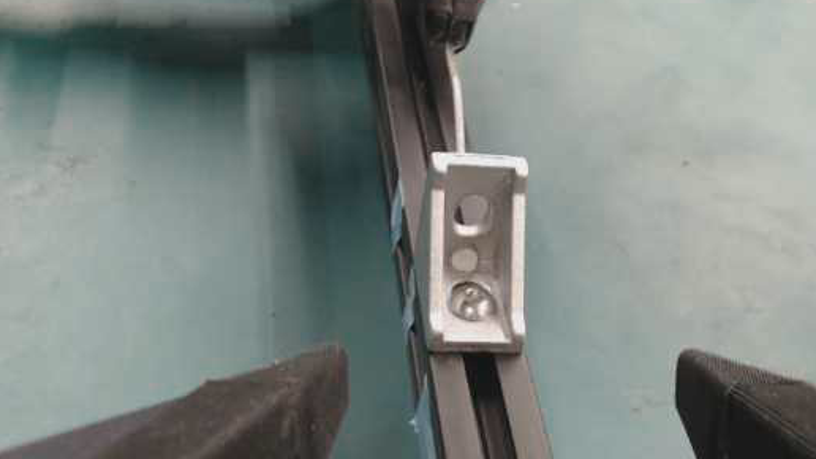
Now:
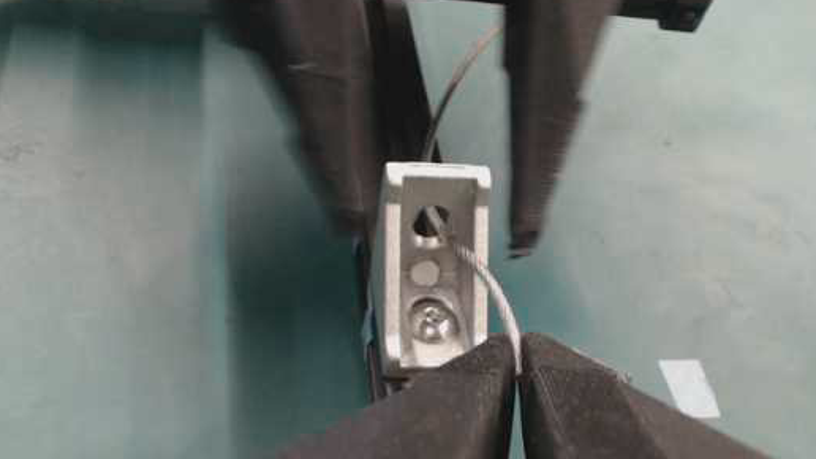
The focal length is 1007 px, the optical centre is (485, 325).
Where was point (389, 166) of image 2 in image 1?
[435, 155]
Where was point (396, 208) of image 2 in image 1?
[440, 194]
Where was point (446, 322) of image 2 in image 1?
[485, 302]
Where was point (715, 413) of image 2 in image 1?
moved
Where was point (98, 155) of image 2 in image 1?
[150, 166]
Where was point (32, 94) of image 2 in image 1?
[87, 110]
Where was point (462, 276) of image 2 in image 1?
[499, 262]
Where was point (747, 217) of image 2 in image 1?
[762, 231]
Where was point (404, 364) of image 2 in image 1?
[446, 338]
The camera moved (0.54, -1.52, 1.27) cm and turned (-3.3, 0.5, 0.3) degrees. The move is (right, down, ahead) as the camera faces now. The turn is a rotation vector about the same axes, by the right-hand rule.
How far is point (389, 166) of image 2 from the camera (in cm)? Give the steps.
Same point in image 1: (435, 155)
Lens distortion: small
Without the rotation = (435, 155) rotated by (3.3, -0.5, -0.3) degrees = (425, 95)
Parallax in y = 95 - 166 = -71 px
Pixels from centre = 95 - 325 = -230 px
Depth = (focal length × move down - pixels from centre × move ahead) / parallax = (1007 × (-1.52) - (-230) × 1.27) / (-71) = (-1530.64 - (-292.1)) / (-71) = -1238.54 / (-71) = 17.4 cm
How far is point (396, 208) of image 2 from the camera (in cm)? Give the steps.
Same point in image 1: (440, 194)
Lens distortion: small
Without the rotation = (440, 194) rotated by (3.3, -0.5, -0.3) degrees = (430, 135)
Parallax in y = 135 - 208 = -73 px
Pixels from centre = 135 - 325 = -190 px
Depth = (focal length × move down - pixels from centre × move ahead) / parallax = (1007 × (-1.52) - (-190) × 1.27) / (-73) = (-1530.64 - (-241.3)) / (-73) = -1289.34 / (-73) = 17.7 cm
